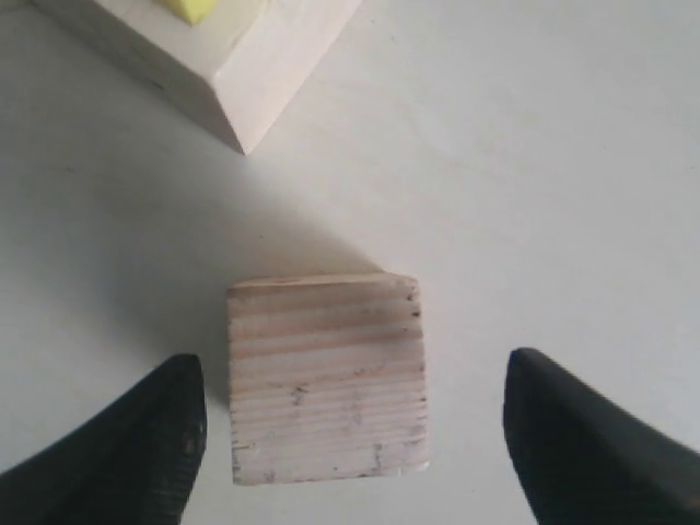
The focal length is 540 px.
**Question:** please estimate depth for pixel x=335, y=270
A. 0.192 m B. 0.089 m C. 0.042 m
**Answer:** A

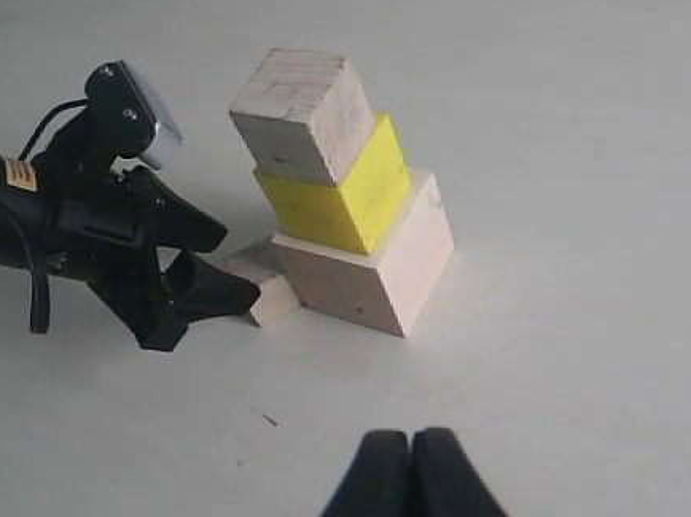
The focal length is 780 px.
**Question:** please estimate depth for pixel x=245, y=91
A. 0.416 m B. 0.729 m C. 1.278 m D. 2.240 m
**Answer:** A

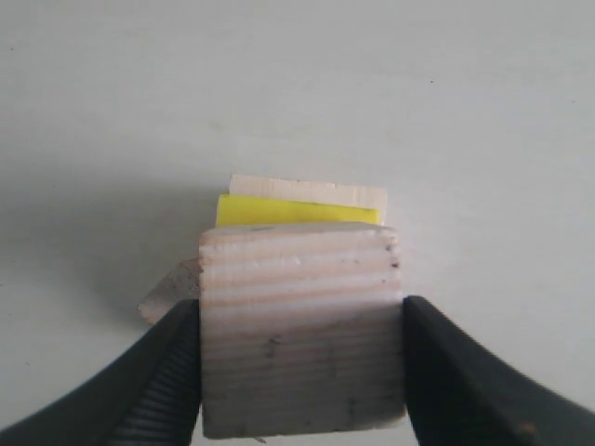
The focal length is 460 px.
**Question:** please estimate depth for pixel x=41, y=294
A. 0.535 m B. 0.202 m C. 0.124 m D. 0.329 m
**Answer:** D

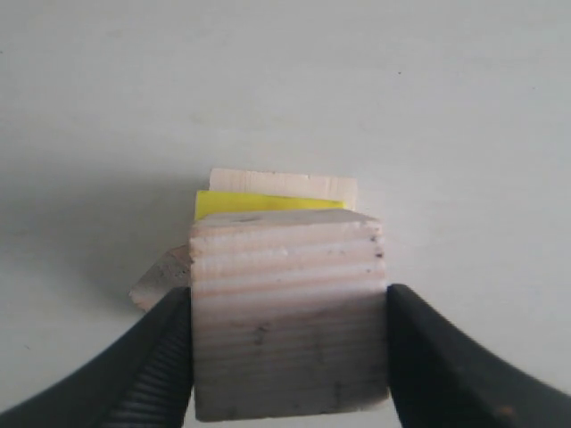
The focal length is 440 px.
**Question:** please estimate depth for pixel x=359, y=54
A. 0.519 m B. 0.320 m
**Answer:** B

